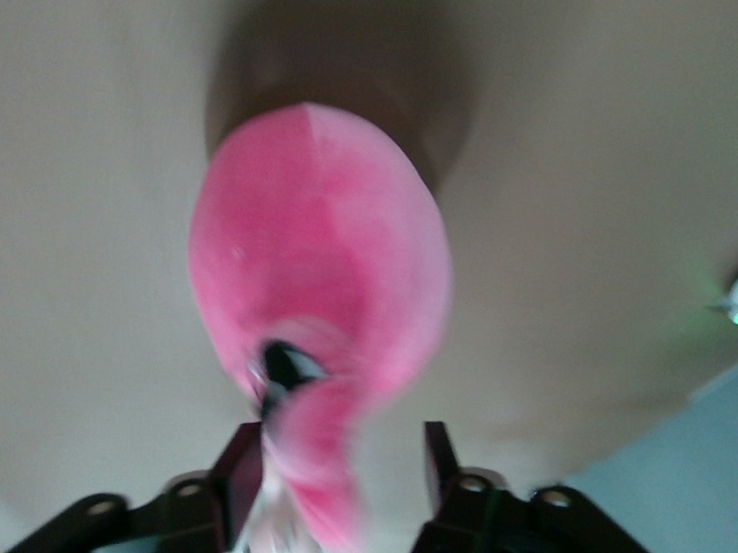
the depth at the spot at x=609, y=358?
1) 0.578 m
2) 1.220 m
1) 0.578 m
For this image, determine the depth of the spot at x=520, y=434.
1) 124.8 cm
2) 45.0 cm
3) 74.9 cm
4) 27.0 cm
3) 74.9 cm
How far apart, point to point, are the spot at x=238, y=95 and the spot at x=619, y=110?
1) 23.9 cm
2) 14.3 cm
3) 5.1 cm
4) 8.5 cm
1) 23.9 cm
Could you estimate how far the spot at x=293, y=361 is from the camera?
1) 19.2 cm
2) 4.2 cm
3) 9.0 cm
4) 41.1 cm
1) 19.2 cm
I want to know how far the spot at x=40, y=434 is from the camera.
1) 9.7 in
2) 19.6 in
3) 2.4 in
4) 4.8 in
2) 19.6 in
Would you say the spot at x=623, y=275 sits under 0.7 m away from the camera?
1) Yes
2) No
1) Yes
